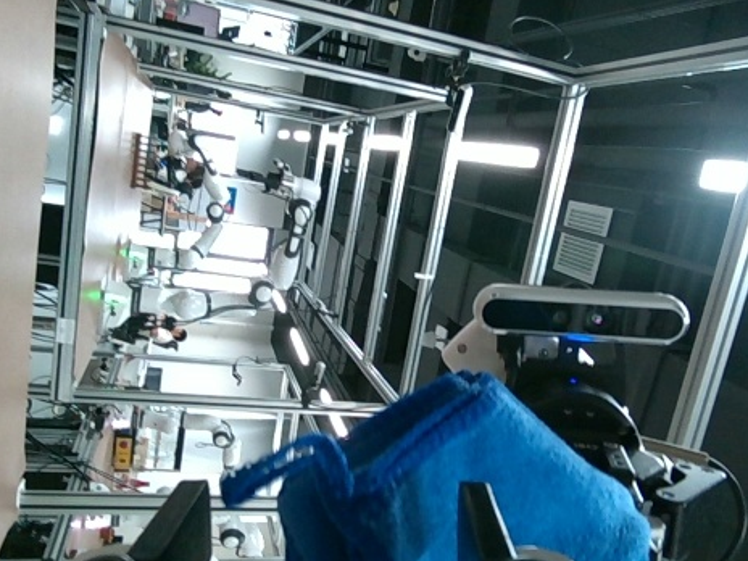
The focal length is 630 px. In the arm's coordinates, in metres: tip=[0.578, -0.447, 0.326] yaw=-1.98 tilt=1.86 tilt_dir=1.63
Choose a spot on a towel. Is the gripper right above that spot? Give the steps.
Towel: at (555, 510)
Spot straight below the gripper: (333, 533)
Error right in the image: about -0.008 m, ignoring height (the point only appears right of the landing spot because of the viewpoint)
Error up in the image: about -0.006 m, ignoring height (the point only appears above the landing spot because of the viewpoint)
Image right, in the arm's axes = (cos(yaw), sin(yaw)) = (cos(-1.98), sin(-1.98)) = (-0.398, -0.917)
Image up, in the arm's axes = (-sin(yaw), cos(yaw)) = (0.917, -0.398)
Move = error right * image right + error up * image up = -0.008 * (-0.398, -0.917) + (-0.006) * (0.917, -0.398) = (-0.002, 0.010) m
New position = tip + move = (0.578, -0.447) + (-0.002, 0.010) = (0.576, -0.437) m
Distance to move = sqrt((-0.002)^2 + 0.010^2) = 0.010 m
Lined up (within 0.02 m)? 0.010 < 0.02, so yes
